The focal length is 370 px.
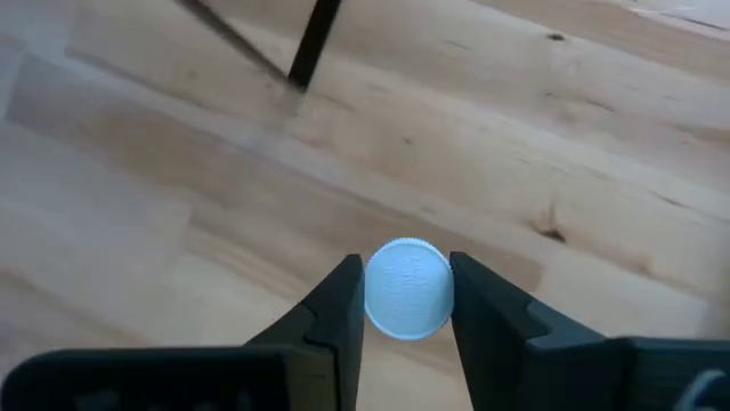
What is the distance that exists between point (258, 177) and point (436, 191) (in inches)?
3.47

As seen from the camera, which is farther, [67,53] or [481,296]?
[67,53]

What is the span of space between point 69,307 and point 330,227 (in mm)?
149

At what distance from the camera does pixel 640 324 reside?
0.168 metres

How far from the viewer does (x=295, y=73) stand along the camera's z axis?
0.181 metres

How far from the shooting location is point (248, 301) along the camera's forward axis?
0.611ft

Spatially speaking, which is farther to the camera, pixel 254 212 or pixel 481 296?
pixel 254 212

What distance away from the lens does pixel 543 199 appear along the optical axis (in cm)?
17.3

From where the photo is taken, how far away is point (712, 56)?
0.165m

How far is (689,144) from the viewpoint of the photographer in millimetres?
166

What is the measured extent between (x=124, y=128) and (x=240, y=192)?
0.232ft

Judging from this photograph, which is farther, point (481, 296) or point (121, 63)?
point (121, 63)

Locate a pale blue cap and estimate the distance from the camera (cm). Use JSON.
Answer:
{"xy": [407, 289], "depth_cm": 9.9}

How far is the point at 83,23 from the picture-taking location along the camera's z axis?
0.625 feet

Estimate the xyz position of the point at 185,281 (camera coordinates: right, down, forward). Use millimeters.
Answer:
(-97, 39, 189)

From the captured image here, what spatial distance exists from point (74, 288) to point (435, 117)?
209mm

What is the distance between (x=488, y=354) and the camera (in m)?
0.073

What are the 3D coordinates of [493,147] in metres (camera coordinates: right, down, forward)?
(0.057, -0.028, 0.174)
